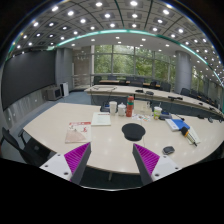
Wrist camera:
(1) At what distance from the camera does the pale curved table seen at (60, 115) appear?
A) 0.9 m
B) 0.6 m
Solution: A) 0.9 m
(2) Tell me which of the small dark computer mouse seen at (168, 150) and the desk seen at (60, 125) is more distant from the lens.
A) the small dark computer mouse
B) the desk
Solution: B) the desk
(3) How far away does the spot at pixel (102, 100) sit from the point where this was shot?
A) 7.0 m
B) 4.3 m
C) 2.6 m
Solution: C) 2.6 m
